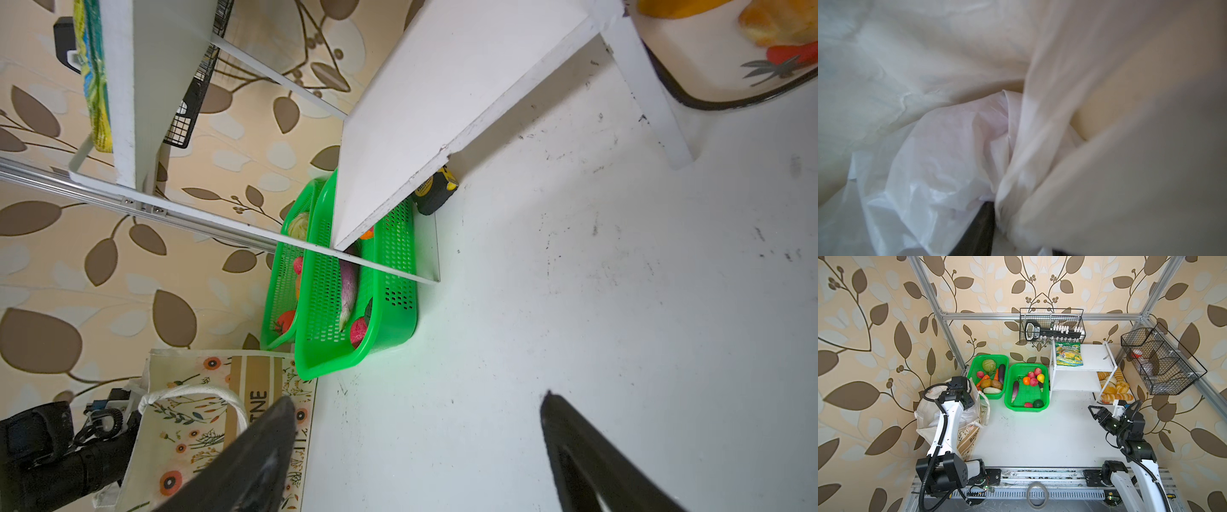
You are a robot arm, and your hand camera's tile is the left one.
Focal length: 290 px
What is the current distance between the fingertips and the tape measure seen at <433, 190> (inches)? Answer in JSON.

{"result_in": 14.0}

